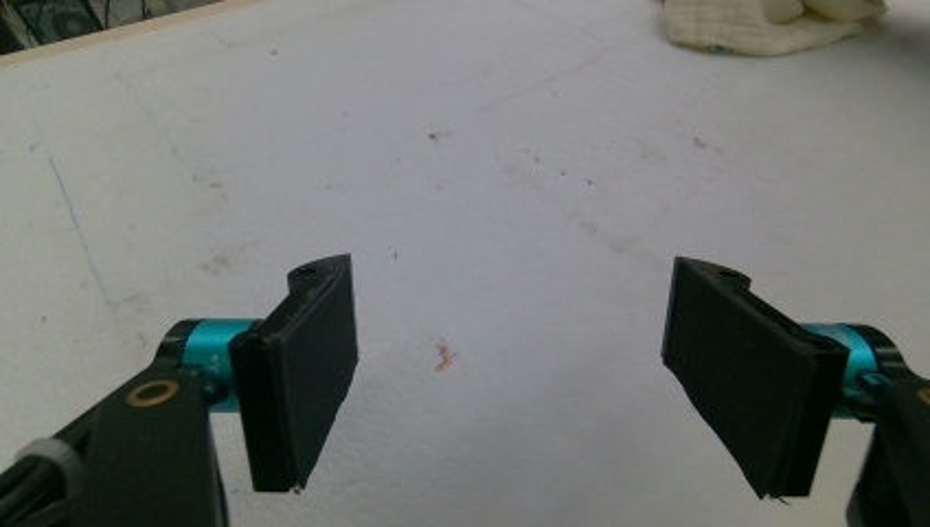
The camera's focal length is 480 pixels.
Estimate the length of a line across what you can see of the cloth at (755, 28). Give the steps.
Physical size ≈ 15.1 cm
Opposite edges: (665, 28), (860, 28)
Size in the image = 860 - 665 = 195 px
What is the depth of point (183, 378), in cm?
6.8
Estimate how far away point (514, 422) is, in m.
0.155
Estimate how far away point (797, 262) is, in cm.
20.6
